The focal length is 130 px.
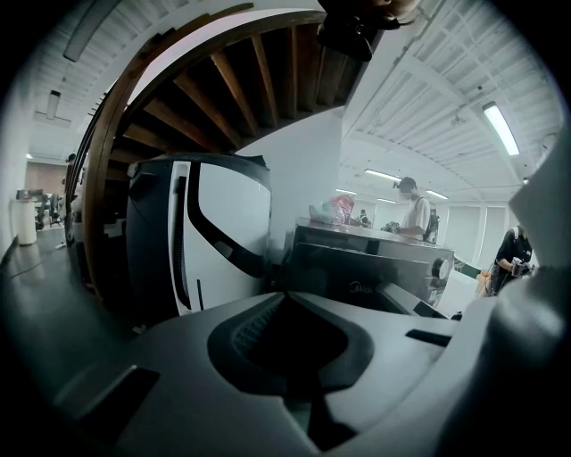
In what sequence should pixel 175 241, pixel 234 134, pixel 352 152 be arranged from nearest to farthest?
pixel 175 241
pixel 234 134
pixel 352 152

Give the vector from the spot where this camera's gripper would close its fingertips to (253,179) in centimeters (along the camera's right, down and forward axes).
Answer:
(-12.1, -23.4, 39.7)

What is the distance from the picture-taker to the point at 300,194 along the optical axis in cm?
179.7

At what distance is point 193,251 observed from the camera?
440mm

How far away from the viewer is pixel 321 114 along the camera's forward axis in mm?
1625

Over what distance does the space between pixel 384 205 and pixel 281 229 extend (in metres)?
3.975

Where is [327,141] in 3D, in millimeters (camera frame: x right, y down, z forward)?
(642, -1214, 1709)

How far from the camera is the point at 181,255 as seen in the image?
0.432m

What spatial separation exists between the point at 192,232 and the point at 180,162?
269mm

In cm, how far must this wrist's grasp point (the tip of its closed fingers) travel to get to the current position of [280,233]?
173.0

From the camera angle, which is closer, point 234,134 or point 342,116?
point 234,134

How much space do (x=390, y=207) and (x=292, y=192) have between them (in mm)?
4002

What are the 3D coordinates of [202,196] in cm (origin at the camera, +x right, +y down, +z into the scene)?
(-28.6, -10.5, 44.0)

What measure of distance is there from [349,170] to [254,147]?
316.9 centimetres

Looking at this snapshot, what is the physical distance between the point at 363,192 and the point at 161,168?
15.621 feet

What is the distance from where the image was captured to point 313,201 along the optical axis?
1811 millimetres

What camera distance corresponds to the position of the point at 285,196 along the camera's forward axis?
1799 millimetres

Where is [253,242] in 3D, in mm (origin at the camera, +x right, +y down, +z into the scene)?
(-117, 65, 534)

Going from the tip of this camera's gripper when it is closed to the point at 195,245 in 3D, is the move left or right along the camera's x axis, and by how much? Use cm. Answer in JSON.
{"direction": "left", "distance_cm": 32.4}

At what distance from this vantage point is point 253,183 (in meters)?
0.506

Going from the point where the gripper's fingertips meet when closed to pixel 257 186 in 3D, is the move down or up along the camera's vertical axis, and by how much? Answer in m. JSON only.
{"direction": "up", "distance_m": 0.212}

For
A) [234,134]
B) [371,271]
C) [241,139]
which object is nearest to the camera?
[371,271]

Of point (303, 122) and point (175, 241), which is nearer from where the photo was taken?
point (175, 241)

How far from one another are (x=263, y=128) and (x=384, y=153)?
8.810 feet

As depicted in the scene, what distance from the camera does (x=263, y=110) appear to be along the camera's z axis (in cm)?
124.6

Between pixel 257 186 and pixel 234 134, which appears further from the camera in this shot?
pixel 234 134

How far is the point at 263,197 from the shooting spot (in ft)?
1.846
